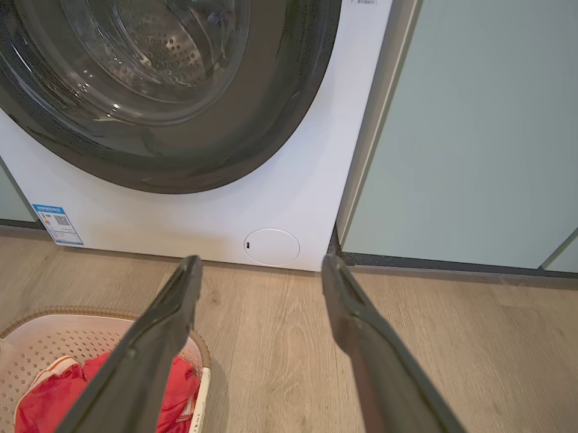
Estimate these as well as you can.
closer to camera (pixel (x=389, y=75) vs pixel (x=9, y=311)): pixel (x=389, y=75)
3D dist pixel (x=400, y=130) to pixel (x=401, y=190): 11 cm
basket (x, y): (x=54, y=340)
